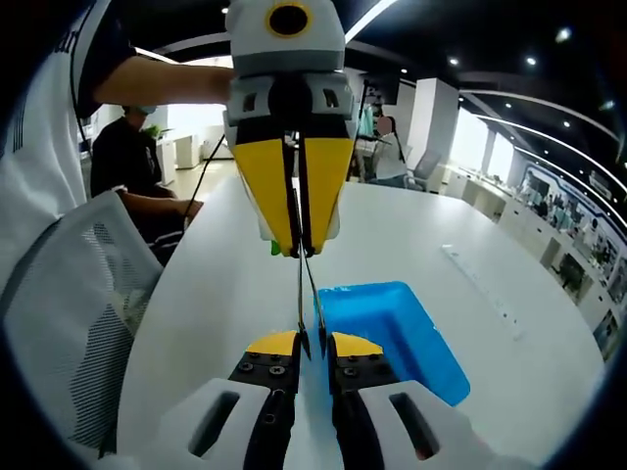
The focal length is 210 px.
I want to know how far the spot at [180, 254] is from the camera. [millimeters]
307
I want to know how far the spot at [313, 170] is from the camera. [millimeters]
82
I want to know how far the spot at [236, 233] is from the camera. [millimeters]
387
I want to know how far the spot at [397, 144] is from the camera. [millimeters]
1816
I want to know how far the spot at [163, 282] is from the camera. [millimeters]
246
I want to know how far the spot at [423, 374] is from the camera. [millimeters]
175
